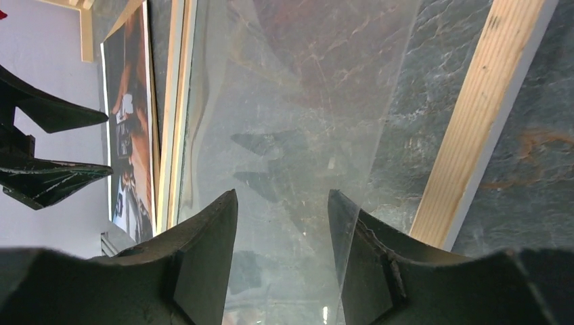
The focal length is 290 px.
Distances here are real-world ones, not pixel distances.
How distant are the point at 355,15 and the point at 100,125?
75.8 cm

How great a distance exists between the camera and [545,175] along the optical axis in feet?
0.393

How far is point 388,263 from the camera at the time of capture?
64mm

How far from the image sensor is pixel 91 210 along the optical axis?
805mm

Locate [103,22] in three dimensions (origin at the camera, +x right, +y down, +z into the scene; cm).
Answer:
(-40.0, -31.0, 63.6)

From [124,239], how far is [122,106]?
10.99 inches

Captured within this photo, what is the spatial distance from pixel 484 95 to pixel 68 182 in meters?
0.394

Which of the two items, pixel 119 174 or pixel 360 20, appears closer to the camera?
pixel 360 20

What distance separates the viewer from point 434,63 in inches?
5.83

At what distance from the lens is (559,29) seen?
114mm

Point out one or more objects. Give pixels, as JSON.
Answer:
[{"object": "clear sheet", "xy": [298, 101]}]

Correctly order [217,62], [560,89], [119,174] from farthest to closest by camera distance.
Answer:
[119,174] → [217,62] → [560,89]

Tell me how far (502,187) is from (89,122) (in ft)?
1.454

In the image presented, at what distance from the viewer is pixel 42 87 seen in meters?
0.711

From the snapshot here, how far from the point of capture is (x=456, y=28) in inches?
5.51

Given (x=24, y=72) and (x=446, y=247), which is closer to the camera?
(x=446, y=247)

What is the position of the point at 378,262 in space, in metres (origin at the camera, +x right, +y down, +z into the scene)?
(0.022, 0.023, 0.068)

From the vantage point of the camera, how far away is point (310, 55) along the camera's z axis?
0.208 meters
